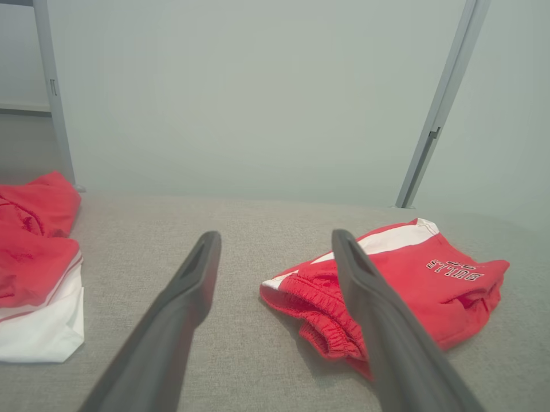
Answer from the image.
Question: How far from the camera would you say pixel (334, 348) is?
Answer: approx. 20.1 centimetres

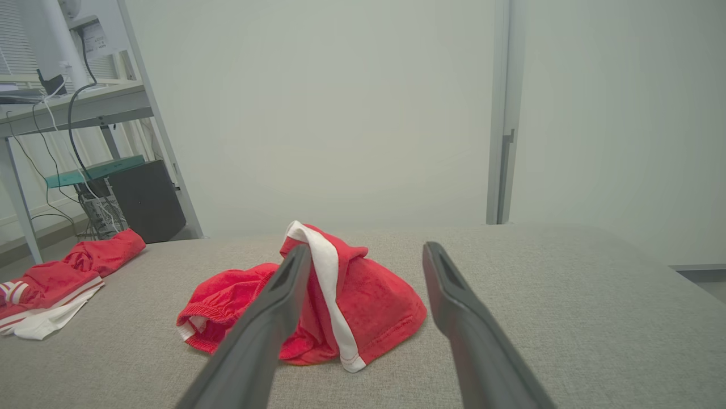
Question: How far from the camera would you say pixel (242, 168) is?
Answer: approx. 87.2 centimetres

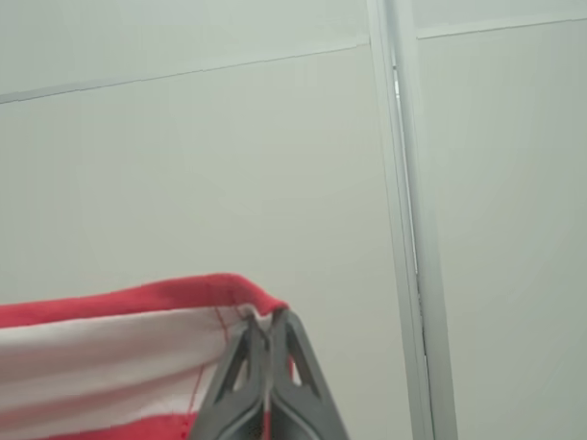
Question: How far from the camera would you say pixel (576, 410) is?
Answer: approx. 71.3 centimetres

